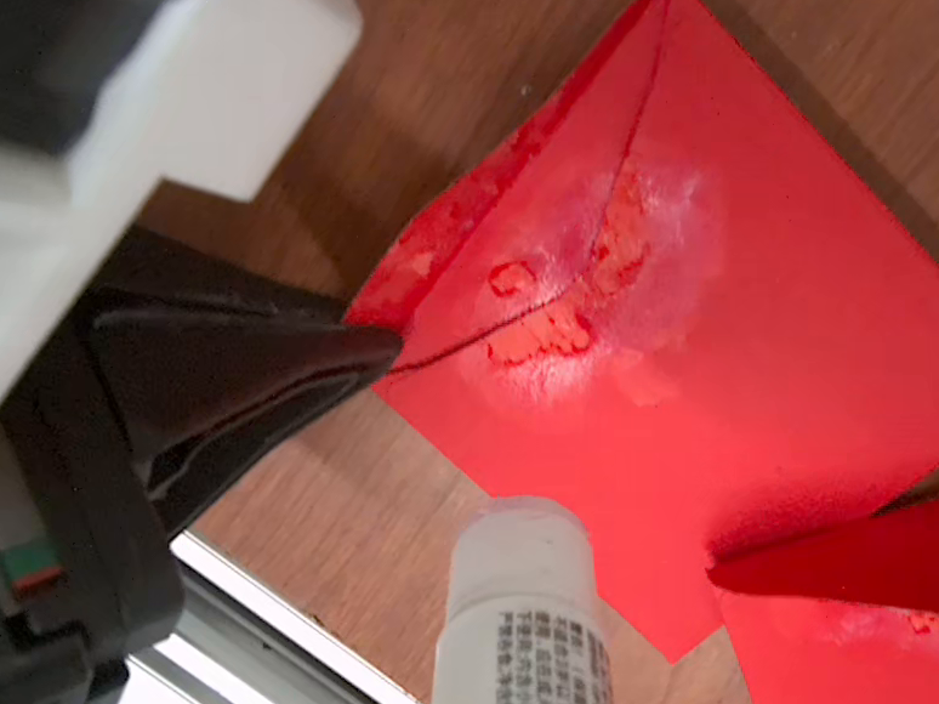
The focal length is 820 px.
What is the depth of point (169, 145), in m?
0.082
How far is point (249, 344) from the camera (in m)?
0.159
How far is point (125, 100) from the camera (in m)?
0.077
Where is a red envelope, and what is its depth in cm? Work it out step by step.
Location: (700, 357)
Endpoints: (497, 150), (833, 523)
Span in pixels = √((833 - 497)² + (523 - 150)²) = 502 px
True span ≈ 11.4 cm
Depth = focal length · true span / span in pixels = 820 · 11.4 / 502 = 18.6 cm
